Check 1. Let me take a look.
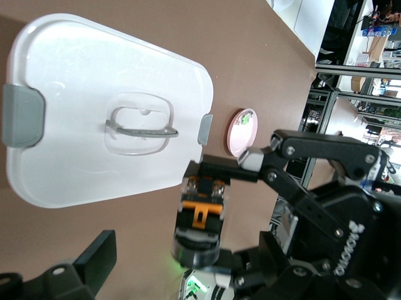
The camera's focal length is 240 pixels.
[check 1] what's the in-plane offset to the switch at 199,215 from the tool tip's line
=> The move is 8 mm right and 23 mm up.
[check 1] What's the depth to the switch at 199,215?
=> Close to 155 mm.
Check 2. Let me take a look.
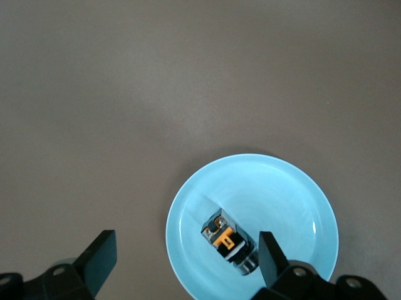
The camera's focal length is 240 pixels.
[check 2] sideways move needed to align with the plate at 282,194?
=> Just about 101 mm right.
